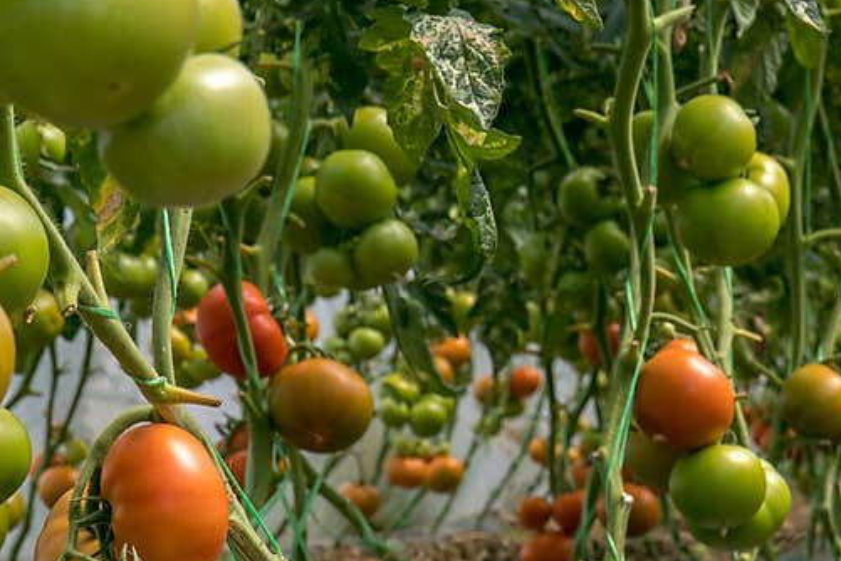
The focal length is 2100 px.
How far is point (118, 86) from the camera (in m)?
0.734
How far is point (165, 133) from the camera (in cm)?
76.4
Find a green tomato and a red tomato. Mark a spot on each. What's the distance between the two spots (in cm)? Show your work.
Green tomato: at (193, 136), depth ~ 76.7 cm
Red tomato: at (167, 499), depth ~ 99.6 cm
Difference across the image ~ 14.1 cm
Depth difference = 99.6 - 76.7 = 22.9 cm
Total distance = sqrt(difference across the image**2 + depth difference**2) = sqrt(14.1**2 + 22.9**2) = 26.9 cm
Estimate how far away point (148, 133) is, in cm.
76.5
